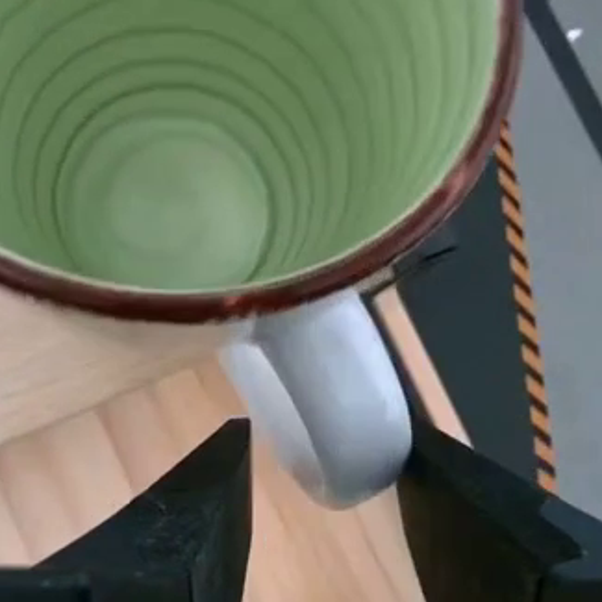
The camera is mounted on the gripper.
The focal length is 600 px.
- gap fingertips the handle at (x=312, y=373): 1 inch
